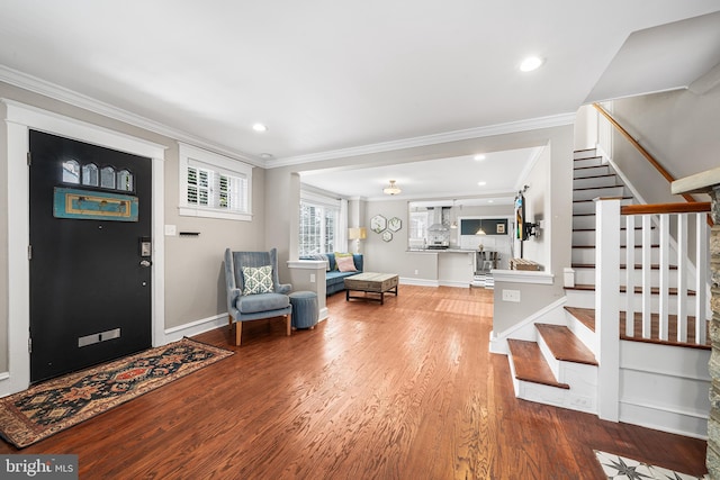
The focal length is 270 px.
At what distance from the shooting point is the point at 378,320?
3.99 meters

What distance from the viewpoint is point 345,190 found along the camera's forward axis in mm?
6719

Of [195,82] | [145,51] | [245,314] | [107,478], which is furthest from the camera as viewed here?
[245,314]

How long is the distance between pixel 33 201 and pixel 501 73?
3.72m

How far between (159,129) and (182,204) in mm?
814

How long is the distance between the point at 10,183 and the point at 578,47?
13.3 feet

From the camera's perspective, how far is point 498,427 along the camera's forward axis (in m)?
1.71

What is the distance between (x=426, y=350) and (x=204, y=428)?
6.94ft

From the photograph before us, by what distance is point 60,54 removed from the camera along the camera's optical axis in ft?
5.86

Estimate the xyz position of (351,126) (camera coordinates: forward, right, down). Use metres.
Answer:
(2.87, -0.09, -1.22)

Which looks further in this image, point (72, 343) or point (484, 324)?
point (484, 324)

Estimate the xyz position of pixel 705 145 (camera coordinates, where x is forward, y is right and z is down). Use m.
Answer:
(2.10, 2.71, -0.74)

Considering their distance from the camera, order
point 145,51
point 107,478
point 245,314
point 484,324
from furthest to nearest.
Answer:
point 484,324 > point 245,314 > point 145,51 > point 107,478

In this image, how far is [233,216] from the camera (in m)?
3.73

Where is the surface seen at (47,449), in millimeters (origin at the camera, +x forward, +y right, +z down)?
(1503, -1752, 1174)

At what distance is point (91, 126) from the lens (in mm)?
2430

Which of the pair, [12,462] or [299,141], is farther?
[299,141]

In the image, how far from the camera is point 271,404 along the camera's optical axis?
194 centimetres

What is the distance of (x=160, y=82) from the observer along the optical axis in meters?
2.09

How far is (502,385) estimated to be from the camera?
2.22 m

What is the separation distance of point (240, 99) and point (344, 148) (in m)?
1.49

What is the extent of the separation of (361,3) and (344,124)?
145cm

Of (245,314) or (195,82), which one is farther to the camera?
(245,314)
